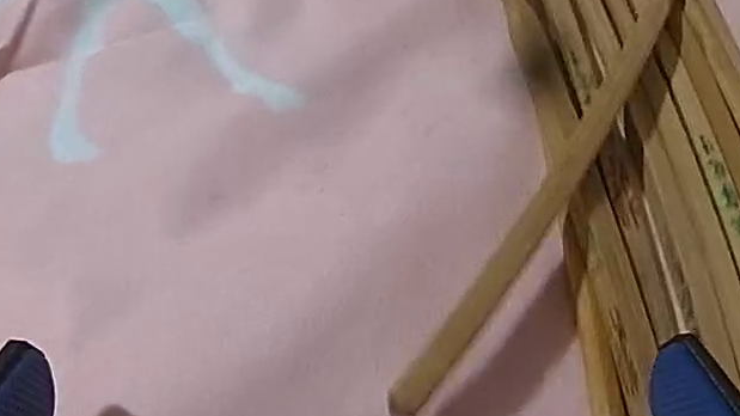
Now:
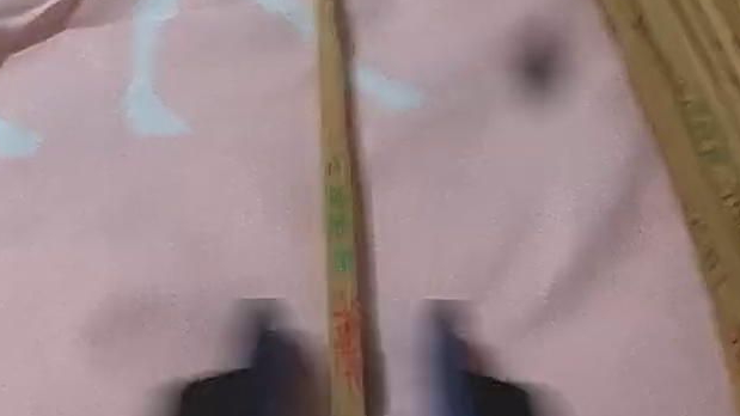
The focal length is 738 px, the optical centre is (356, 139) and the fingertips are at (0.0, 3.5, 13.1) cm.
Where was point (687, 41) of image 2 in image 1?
[598, 8]
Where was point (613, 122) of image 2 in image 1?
[499, 104]
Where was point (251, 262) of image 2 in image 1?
[141, 268]
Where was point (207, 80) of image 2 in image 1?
[120, 106]
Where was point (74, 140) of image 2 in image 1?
[8, 173]
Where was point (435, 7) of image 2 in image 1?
[337, 9]
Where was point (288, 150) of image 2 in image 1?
[181, 165]
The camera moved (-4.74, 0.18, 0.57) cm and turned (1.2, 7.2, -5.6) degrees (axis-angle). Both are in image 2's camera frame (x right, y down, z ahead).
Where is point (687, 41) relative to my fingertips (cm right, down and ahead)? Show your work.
In image 1: (598, 8)
Lens distortion: too large to triangulate
Depth by eye ≈ 18.1 cm
Right of the camera ≈ 8.8 cm
Down from the camera ≈ -2.6 cm
Offset = (right, down, depth) − fingertips = (8.8, -2.6, 18.1) − (0.0, 3.5, 13.1) = (8.8, -6.1, 5.0) cm
Between the fingers? no
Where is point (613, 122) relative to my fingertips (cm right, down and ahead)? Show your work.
In image 1: (499, 104)
Lens distortion: small
Without the rotation = (499, 104) rotated by (-1.2, -7.2, 5.6) degrees = (407, 129)
Parallax in x = 407 − 613 = -206 px
Pixels from centre = 407 − 356 = 51 px
Depth = (focal length × move right − pixels from centre × move ahead) / parallax = (738 × (-4.74) − 51 × 0.57) / (-206) = (-3498.12 − 29.07) / (-206) = -3527.19 / (-206) = 17.1 cm
Right of the camera ≈ 6.2 cm
Down from the camera ≈ -0.4 cm
Offset = (right, down, depth) − fingertips = (6.2, -0.4, 17.1) − (0.0, 3.5, 13.1) = (6.2, -3.9, 4.0) cm
Between the fingers? no
